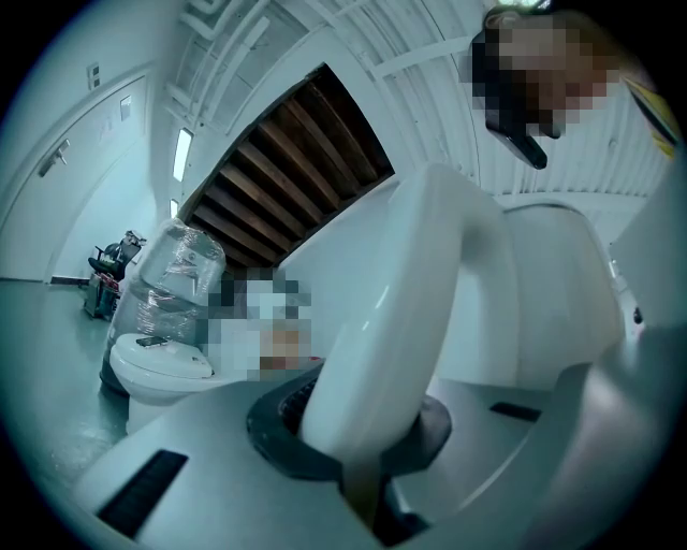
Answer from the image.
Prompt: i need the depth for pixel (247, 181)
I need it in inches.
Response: 54.1 in

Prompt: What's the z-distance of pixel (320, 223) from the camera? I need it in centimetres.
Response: 189.3 cm

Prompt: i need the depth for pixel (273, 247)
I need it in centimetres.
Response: 209.2 cm

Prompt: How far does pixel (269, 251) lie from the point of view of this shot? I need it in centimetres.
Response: 209.3 cm

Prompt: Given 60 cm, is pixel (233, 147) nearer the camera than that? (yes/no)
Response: No

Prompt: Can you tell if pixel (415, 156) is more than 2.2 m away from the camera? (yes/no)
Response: No

